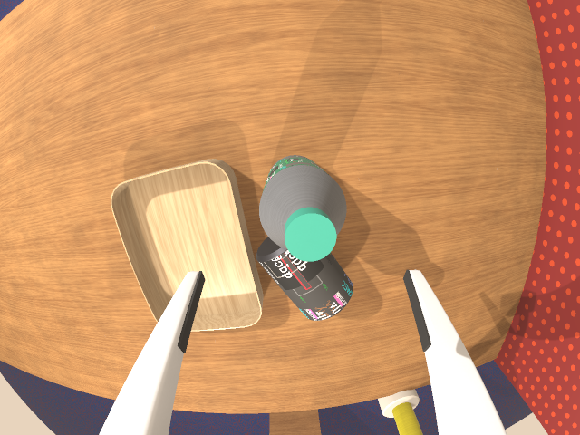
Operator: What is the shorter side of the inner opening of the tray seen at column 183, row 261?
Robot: 15.9 centimetres
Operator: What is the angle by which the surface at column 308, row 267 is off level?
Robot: 19°
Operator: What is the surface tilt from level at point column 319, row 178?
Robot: 60°
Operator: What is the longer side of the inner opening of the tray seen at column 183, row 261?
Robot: 22.1 centimetres
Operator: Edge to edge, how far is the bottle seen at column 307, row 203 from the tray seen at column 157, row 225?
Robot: 3.5 centimetres
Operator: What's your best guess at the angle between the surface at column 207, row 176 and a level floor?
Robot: 0°
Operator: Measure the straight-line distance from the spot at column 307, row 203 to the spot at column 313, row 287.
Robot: 14.4 centimetres
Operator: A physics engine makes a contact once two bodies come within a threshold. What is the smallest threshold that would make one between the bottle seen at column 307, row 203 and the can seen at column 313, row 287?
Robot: 0.3 centimetres
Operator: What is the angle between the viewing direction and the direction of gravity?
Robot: 18°
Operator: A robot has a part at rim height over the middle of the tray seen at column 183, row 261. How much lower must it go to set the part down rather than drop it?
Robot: 3.6 centimetres
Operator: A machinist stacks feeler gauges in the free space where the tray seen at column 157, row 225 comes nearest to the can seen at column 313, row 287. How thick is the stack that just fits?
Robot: 1.0 centimetres
